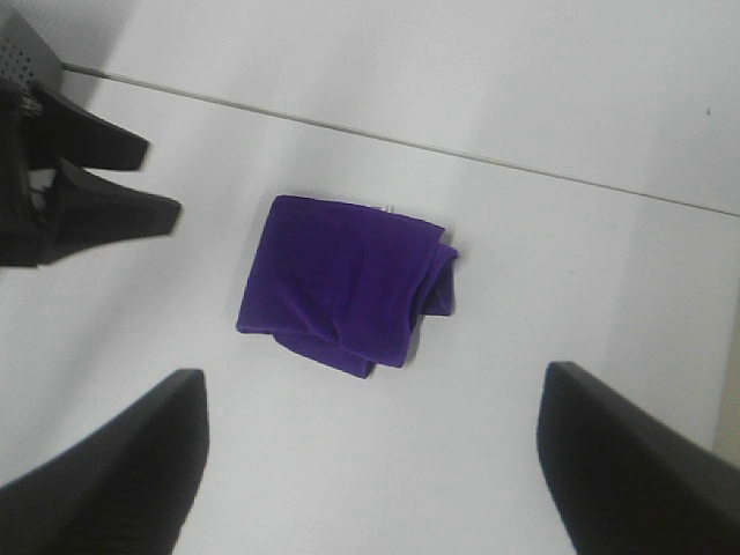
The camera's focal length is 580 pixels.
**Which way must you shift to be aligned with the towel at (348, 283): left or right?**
Left.

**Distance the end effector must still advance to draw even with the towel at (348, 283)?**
About 0.354 m.

